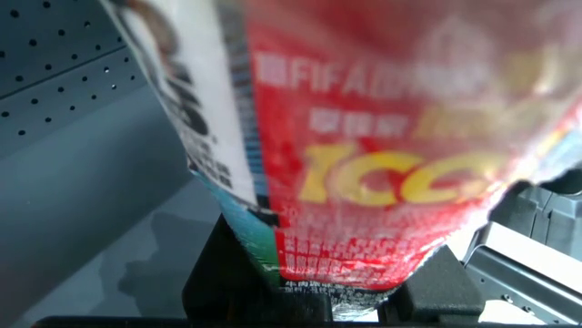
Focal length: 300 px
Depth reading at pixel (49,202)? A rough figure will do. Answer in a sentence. As far as I can tell, pixel (49,202) is 27 cm from the camera.
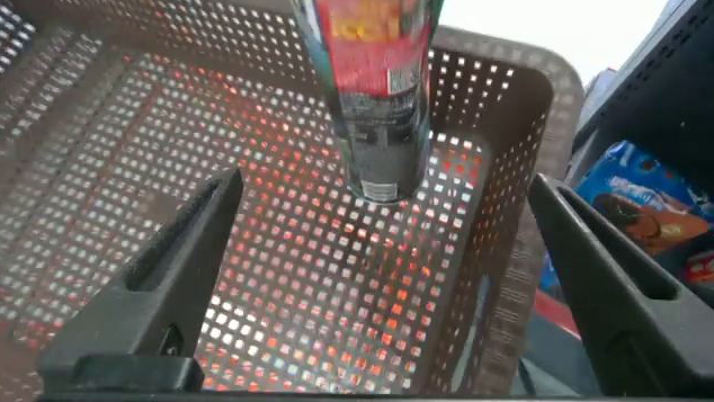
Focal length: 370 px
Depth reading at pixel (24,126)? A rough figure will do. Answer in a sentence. As far as I can tell, pixel (24,126) is 37 cm from the camera.
